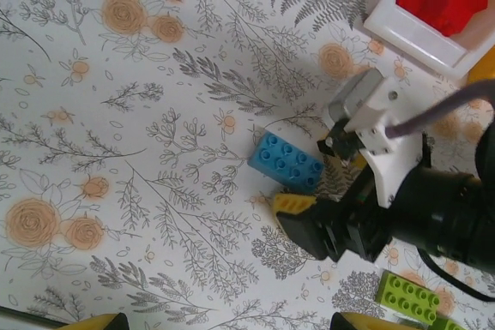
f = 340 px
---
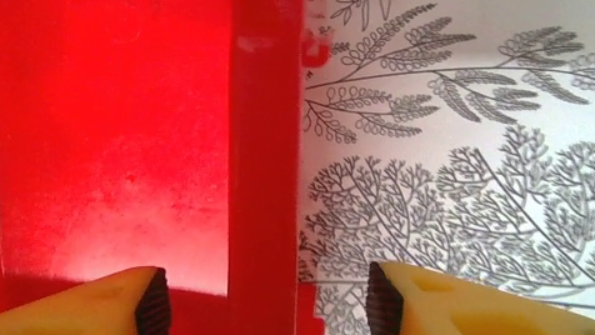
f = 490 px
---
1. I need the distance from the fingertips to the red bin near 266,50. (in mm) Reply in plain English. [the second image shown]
approx 51 mm
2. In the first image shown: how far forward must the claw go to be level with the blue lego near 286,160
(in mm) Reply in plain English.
About 222 mm, forward only.
